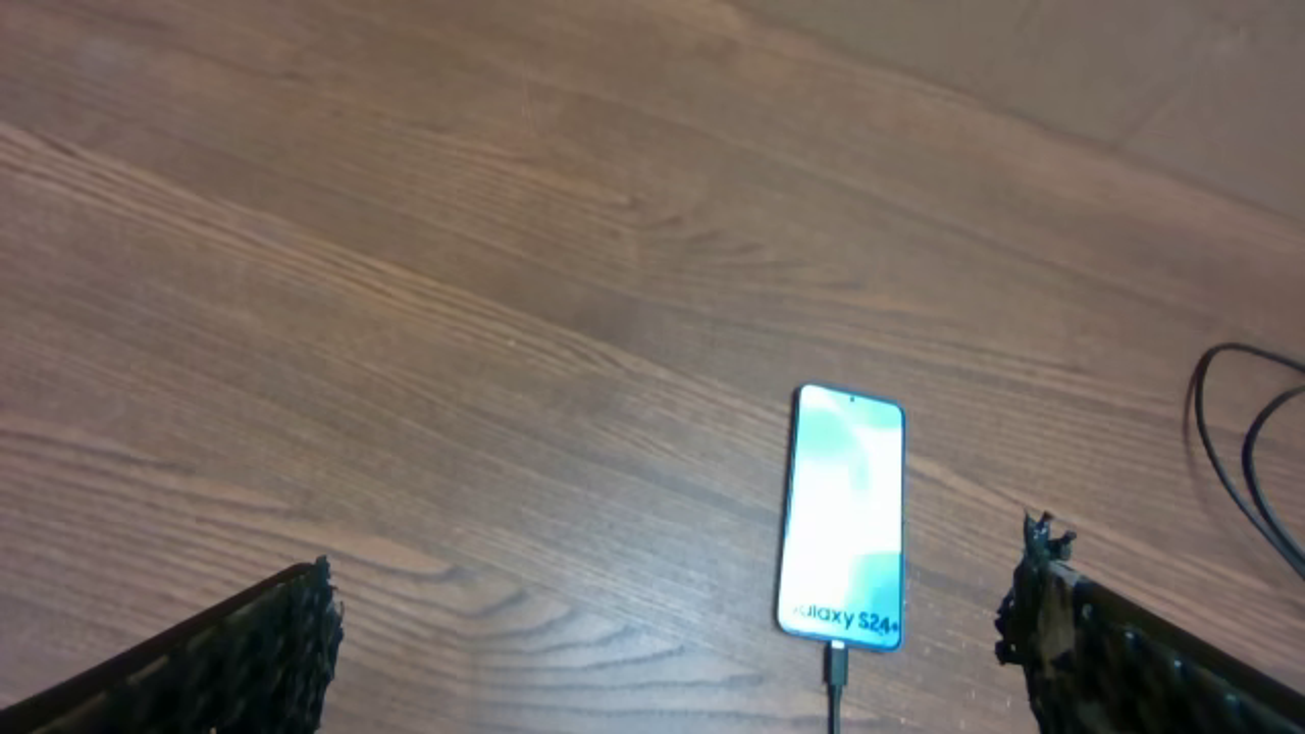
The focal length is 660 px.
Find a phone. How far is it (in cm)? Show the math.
Pixel: (841, 602)
Endpoints: (838, 638), (860, 395)
Apparent size = sqrt((860 - 838)^2 + (638 - 395)^2) = 244 px
Actual size: about 15.5 cm
Depth = focal length * actual size / apparent size = 660 * 15.5 / 244 = 41.9 cm
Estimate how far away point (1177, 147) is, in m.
0.600
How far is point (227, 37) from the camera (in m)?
0.491
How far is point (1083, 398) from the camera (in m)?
0.489
